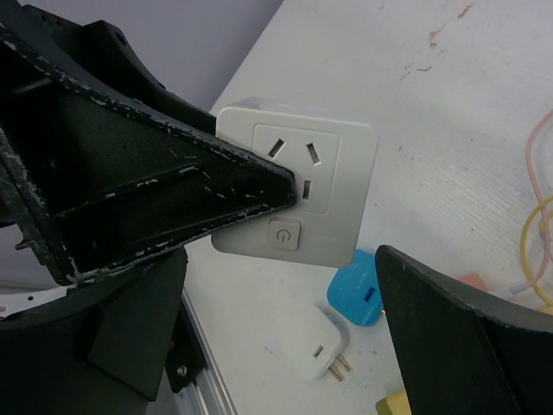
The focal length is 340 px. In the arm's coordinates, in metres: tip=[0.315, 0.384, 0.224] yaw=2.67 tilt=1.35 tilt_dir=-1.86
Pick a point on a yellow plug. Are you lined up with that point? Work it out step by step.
Yellow plug: at (396, 402)
Where the gripper would land if lowered vertically: (280, 253)
Error right in the image ≈ -0.032 m (as if seen from straight overhead; perspective puts the point's pixel right of the landing spot)
Error up in the image ≈ -0.074 m
Image right, in the arm's axes = (cos(yaw), sin(yaw)) = (cos(2.67), sin(2.67)) = (-0.891, 0.454)
Image up, in the arm's axes = (-sin(yaw), cos(yaw)) = (-0.454, -0.891)
Move = error right × image right + error up × image up = -0.032 × (-0.891, 0.454) + (-0.074) × (-0.454, -0.891) = (0.062, 0.051) m
New position = tip + move = (0.315, 0.384) + (0.062, 0.051) = (0.377, 0.435) m
Length of the move = √(0.062² + 0.051²) = 0.080 m
Lined up (within 0.02 m)? 0.080 ≥ 0.02, so no
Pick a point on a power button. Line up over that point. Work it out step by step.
Power button: at (282, 237)
Where the gripper would land if lowered vertically: (280, 253)
Error right in the image ≈ 0.013 m
Error up in the image ≈ 0.001 m
Image right, in the arm's axes = (cos(yaw), sin(yaw)) = (cos(2.67), sin(2.67)) = (-0.891, 0.454)
Image up, in the arm's axes = (-sin(yaw), cos(yaw)) = (-0.454, -0.891)
Move = error right × image right + error up × image up = 0.013 × (-0.891, 0.454) + 0.001 × (-0.454, -0.891) = (-0.012, 0.005) m
New position = tip + move = (0.315, 0.384) + (-0.012, 0.005) = (0.303, 0.389) m
Length of the move = √((-0.012)² + 0.005²) = 0.013 m
Already lined up (within 0.02 m)? 0.013 < 0.02, so yes
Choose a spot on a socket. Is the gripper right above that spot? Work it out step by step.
Socket: at (329, 153)
Where the gripper would land if lowered vertically: (280, 253)
Error right in the image ≈ 0.040 m
Error up in the image ≈ 0.025 m
Image right, in the arm's axes = (cos(yaw), sin(yaw)) = (cos(2.67), sin(2.67)) = (-0.891, 0.454)
Image up, in the arm's axes = (-sin(yaw), cos(yaw)) = (-0.454, -0.891)
Move = error right × image right + error up × image up = 0.040 × (-0.891, 0.454) + 0.025 × (-0.454, -0.891) = (-0.047, -0.004) m
New position = tip + move = (0.315, 0.384) + (-0.047, -0.004) = (0.268, 0.380) m
Length of the move = √((-0.047)² + (-0.004)²) = 0.047 m
Lined up (within 0.02 m)? 0.047 ≥ 0.02, so no
